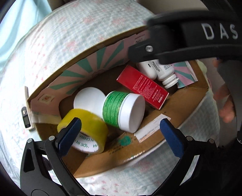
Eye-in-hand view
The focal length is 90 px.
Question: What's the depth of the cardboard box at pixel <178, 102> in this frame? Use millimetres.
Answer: about 157 millimeters

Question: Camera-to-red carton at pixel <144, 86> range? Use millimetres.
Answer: about 176 millimeters

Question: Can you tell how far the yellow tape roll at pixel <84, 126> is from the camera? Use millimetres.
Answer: about 128 millimeters

